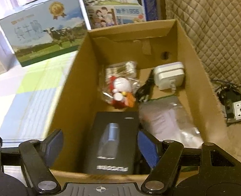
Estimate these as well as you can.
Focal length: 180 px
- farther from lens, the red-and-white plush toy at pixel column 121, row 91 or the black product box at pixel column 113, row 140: The red-and-white plush toy
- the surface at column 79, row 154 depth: 292 mm
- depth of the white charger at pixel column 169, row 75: 356 mm
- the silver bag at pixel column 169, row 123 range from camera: 278 mm
